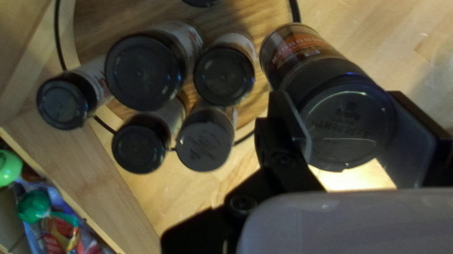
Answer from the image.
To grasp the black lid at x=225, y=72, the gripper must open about 43 mm.
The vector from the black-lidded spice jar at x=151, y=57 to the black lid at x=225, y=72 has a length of 53 mm.
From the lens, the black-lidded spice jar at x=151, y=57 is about 236 mm away.
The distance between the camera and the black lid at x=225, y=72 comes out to 250 mm.
